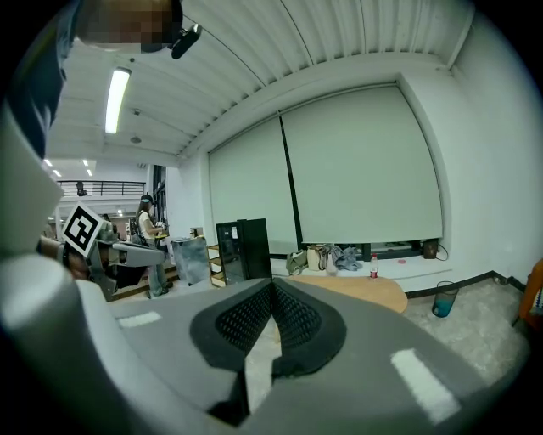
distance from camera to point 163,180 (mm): 5136
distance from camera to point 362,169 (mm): 1210
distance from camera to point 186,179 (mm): 2819
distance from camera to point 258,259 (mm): 1254
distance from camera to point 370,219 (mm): 1207
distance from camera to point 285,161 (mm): 1682
